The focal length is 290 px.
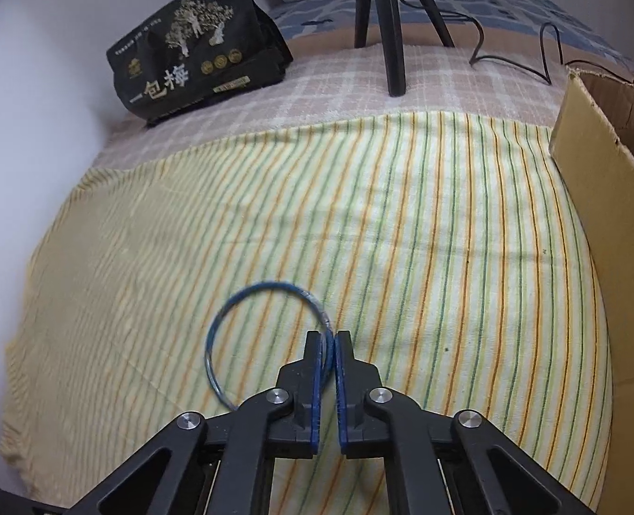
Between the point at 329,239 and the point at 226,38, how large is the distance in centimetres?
26.7

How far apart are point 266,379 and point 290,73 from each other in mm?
310

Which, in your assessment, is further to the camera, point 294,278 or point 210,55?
point 210,55

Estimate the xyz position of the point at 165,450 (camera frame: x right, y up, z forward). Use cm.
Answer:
(-3.8, -4.8, 5.2)

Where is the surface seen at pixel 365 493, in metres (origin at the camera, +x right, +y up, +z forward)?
(0.019, -0.097, 0.088)

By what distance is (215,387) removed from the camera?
0.423ft

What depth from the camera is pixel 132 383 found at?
14.6cm

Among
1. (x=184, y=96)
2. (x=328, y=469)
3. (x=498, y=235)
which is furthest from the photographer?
(x=184, y=96)

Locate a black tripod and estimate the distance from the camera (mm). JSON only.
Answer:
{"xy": [390, 25], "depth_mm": 181}

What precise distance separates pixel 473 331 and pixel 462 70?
24.3cm

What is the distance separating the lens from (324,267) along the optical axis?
144 mm

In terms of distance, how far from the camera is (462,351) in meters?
0.105

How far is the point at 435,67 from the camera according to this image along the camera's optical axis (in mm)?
216

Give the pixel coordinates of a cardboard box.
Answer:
(614,217)

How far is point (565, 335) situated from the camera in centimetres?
8.9

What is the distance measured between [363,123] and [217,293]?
5.90 inches

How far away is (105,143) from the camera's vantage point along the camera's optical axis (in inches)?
15.35

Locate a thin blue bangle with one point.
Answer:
(259,291)

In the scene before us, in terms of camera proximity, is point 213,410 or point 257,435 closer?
point 257,435

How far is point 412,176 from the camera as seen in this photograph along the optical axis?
0.154 m

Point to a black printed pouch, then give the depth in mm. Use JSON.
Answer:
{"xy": [194, 77], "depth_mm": 272}
